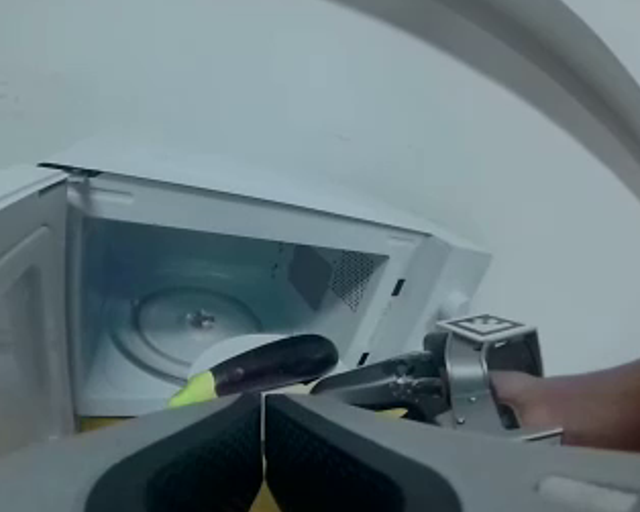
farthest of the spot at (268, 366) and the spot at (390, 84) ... The spot at (390, 84).
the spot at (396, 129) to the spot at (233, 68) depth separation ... 107mm.
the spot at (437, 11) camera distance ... 520mm.
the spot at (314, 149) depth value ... 571mm.
